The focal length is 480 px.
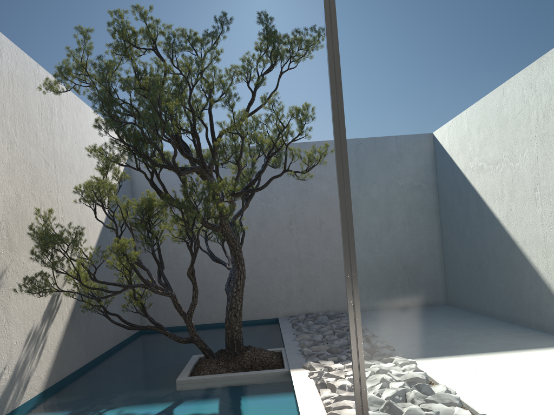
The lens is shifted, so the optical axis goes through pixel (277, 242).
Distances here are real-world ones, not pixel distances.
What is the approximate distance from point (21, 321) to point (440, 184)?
351 cm

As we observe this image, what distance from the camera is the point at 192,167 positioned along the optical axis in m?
4.08

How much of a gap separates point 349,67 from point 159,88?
2063 mm

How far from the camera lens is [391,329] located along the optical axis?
1708 mm

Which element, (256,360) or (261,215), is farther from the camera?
(261,215)

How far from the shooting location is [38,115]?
4.46 m

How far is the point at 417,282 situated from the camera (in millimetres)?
1714

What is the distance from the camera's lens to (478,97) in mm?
1735

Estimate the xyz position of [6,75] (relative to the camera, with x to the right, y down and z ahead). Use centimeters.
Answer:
(-222, -137, 393)

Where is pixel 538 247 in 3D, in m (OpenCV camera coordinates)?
(0.94, 0.02, 1.73)

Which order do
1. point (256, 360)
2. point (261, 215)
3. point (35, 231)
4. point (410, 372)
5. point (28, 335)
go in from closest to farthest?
point (410, 372), point (35, 231), point (28, 335), point (256, 360), point (261, 215)

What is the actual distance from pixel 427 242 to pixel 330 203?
233 inches

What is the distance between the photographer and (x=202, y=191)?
162 inches

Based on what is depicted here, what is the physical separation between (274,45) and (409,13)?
2458mm

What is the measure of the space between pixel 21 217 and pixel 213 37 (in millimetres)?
2261

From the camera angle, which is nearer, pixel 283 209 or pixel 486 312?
pixel 486 312

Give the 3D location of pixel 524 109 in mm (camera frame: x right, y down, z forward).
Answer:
(900, -483, 1740)

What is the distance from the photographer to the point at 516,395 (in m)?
1.72

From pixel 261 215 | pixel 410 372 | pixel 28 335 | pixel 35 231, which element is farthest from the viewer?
pixel 261 215

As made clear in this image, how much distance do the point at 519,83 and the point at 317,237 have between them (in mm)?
5874

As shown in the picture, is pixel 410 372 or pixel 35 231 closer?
pixel 410 372

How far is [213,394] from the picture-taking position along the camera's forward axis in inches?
150

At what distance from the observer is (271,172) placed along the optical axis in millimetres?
7594
